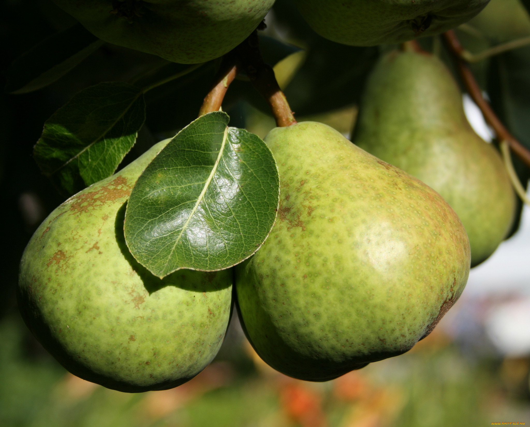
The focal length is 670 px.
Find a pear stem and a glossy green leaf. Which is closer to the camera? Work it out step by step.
Pear stem: pixel (264, 80), depth ≈ 22.6 cm
Glossy green leaf: pixel (204, 199), depth ≈ 19.9 cm
Depths: 19.9 < 22.6
Closer: glossy green leaf
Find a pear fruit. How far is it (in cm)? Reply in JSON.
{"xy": [347, 259], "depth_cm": 19.6}
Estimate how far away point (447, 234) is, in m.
0.21
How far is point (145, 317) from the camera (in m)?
0.20
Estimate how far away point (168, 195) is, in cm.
19.6
